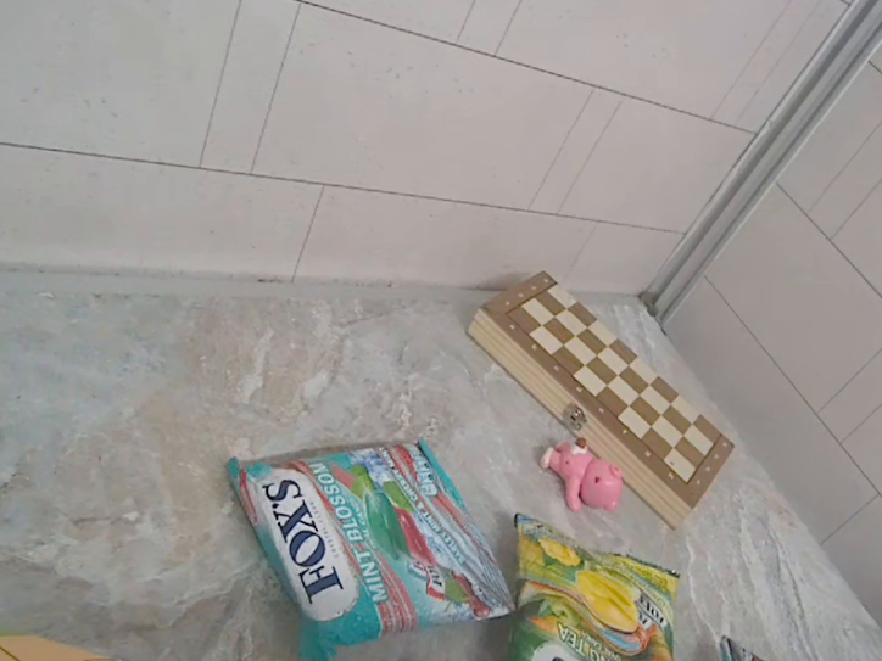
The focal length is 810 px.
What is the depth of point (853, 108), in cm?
80.5
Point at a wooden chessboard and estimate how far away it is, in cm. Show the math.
Location: (535, 330)
Endpoints: (497, 296), (707, 488)
Span in pixels = sqrt((707 - 497)^2 + (488 - 296)^2) = 285 px
Physical span: about 24.3 cm
Depth = focal length * physical span / span in pixels = 810 * 24.3 / 285 = 69.1 cm
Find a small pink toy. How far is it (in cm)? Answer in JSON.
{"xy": [592, 476], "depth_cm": 65.4}
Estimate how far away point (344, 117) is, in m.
0.594
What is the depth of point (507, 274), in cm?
82.4
